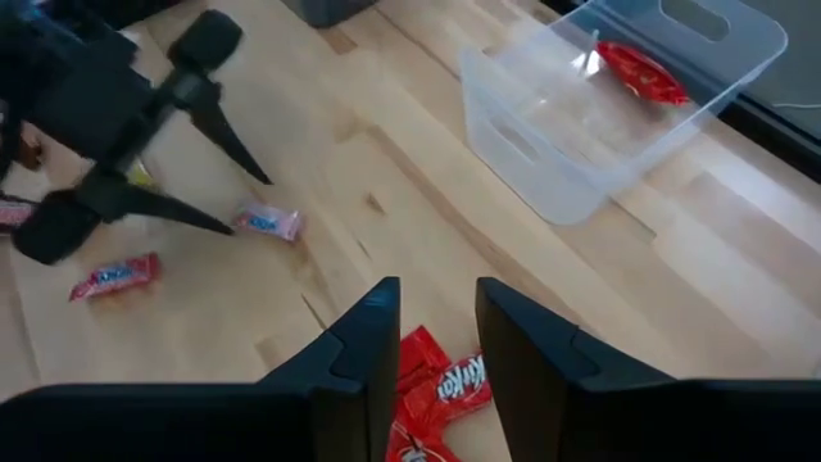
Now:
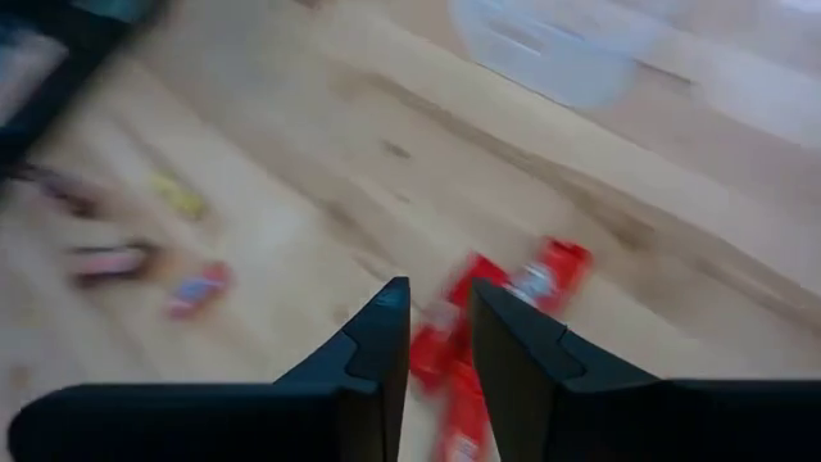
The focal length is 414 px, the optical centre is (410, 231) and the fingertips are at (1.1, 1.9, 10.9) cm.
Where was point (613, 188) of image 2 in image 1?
[564, 304]
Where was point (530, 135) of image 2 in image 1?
[503, 232]
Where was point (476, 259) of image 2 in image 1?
[418, 331]
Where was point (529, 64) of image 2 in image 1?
[522, 170]
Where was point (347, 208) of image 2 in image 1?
[308, 242]
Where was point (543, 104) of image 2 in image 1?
[523, 209]
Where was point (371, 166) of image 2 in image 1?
[345, 211]
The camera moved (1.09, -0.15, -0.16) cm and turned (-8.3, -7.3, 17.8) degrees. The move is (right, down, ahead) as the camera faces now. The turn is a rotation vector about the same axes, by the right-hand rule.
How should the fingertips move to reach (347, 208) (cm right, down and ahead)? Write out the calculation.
In image 1: (308, 242)
Lens distortion: small
Without the rotation = (308, 242) rotated by (8.3, 7.3, -17.8) degrees = (361, 205)
Shift in x = 361 - 347 = 14 px
Pixels from centre = 361 - 410 = -49 px
Depth = (focal length * move right - pixels from centre * move ahead) / shift = (414 * 1.09 - (-49) * (-0.16)) / 14 = (451.26 - 7.84) / 14 = 443.42 / 14 = 31.7 cm
Right of the camera = (x - centre x) * depth / focal length = (347 - 410) * 31.7 / 414 = -4.8 cm
Down from the camera = (y - centre y) * depth / focal length = (208 - 231) * 31.7 / 414 = -1.8 cm
Offset = (right, down, depth) - fingertips = (-4.8, -1.8, 31.7) - (1.1, 1.9, 10.9) = (-5.9, -3.7, 20.8) cm
Between the fingers? no
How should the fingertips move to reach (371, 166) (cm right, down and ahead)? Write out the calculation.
In image 1: (345, 211)
Lens distortion: small
Without the rotation = (345, 211) rotated by (8.3, 7.3, -17.8) degrees = (385, 164)
Shift in x = 385 - 371 = 14 px
Pixels from centre = 385 - 410 = -25 px
Depth = (focal length * move right - pixels from centre * move ahead) / shift = (414 * 1.09 - (-25) * (-0.16)) / 14 = (451.26 - 4) / 14 = 447.26 / 14 = 31.9 cm
Right of the camera = (x - centre x) * depth / focal length = (371 - 410) * 31.9 / 414 = -3.0 cm
Down from the camera = (y - centre y) * depth / focal length = (166 - 231) * 31.9 / 414 = -5.0 cm
Offset = (right, down, depth) - fingertips = (-3.0, -5.0, 31.9) - (1.1, 1.9, 10.9) = (-4.1, -6.9, 21.0) cm
Between the fingers? no
